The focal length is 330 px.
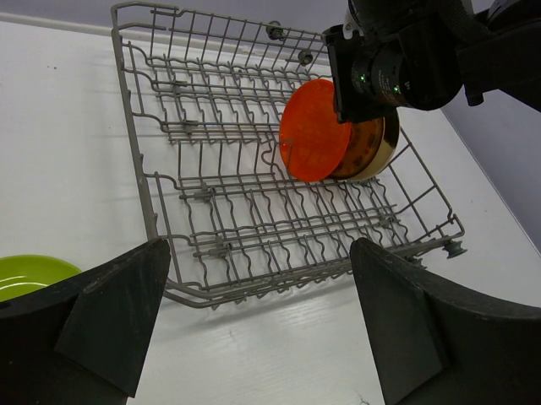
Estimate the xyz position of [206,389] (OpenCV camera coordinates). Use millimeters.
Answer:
(-68, 187, 336)

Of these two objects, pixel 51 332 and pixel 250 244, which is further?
pixel 250 244

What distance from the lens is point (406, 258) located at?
48.6 centimetres

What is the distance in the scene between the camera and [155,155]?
0.455 meters

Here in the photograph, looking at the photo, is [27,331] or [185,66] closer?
[27,331]

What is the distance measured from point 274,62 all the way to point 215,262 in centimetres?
43.5

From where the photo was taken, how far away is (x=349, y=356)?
411 mm

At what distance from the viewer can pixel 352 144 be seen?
0.510m

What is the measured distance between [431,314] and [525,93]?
214mm

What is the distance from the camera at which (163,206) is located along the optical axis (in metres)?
0.387

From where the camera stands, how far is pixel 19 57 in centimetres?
45.7

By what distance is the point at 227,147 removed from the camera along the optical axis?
51.0cm

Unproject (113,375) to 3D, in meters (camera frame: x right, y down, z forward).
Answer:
(-0.048, 0.051, 0.099)

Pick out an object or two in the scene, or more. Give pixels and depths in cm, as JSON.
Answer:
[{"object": "green plate", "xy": [25, 274], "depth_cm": 32.1}, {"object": "rack", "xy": [144, 202], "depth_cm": 33.6}]

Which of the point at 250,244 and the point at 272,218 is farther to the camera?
the point at 272,218

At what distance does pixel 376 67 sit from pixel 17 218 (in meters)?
0.390

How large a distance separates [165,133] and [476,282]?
56.3cm

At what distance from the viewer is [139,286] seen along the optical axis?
0.117 metres
